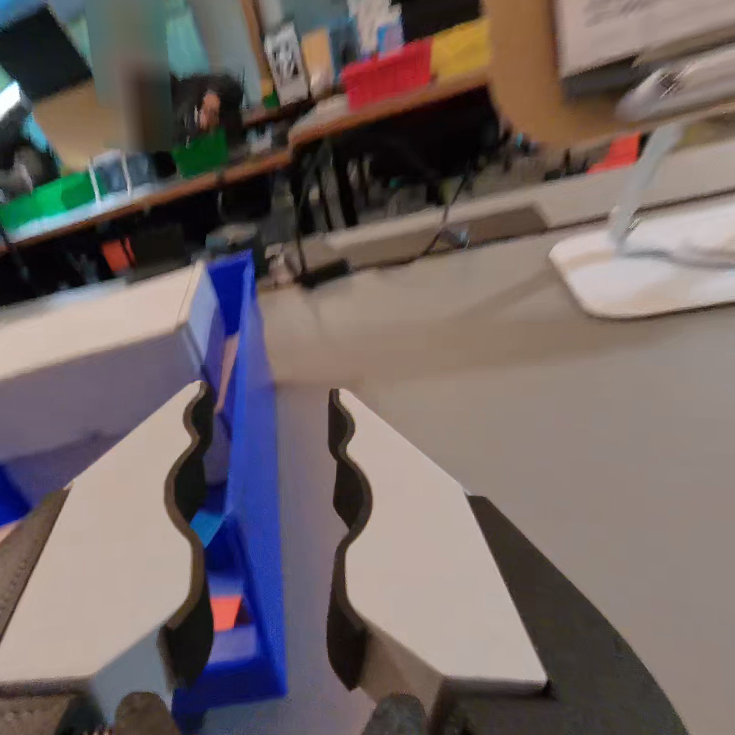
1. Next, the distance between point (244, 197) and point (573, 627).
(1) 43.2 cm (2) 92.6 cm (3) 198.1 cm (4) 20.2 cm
3
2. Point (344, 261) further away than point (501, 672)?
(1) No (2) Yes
2
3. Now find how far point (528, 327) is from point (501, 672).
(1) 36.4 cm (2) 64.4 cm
1
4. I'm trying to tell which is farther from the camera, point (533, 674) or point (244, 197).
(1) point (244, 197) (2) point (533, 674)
1
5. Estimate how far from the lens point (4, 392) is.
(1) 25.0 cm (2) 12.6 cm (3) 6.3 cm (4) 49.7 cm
1
